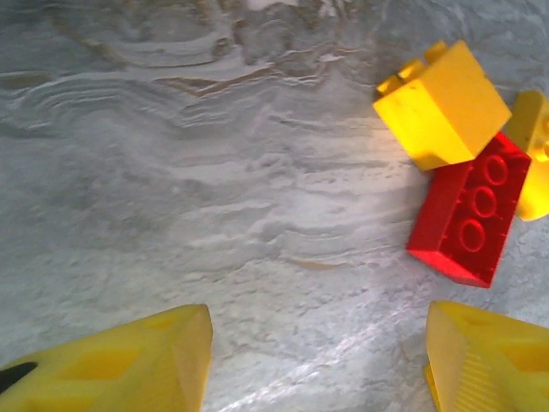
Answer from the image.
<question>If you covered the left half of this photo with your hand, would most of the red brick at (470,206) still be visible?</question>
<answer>yes</answer>
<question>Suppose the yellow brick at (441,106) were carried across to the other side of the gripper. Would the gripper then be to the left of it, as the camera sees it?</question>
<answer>no</answer>
